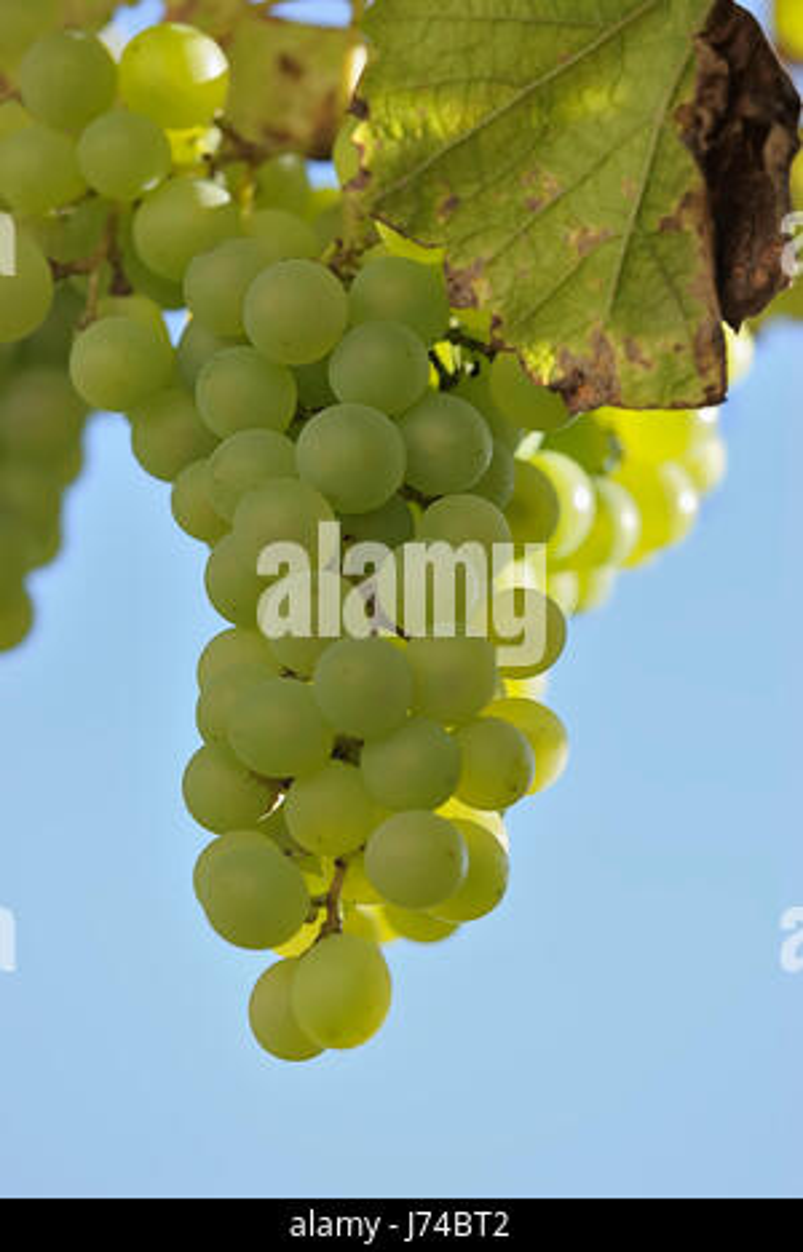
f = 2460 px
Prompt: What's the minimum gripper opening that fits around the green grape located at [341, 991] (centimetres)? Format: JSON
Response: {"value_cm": 1.3}

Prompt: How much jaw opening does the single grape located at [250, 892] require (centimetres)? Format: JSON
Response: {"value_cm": 1.7}

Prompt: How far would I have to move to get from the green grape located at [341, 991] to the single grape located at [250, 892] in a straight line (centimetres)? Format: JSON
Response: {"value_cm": 1.8}

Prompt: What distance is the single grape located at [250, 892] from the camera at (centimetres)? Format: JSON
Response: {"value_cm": 33.8}

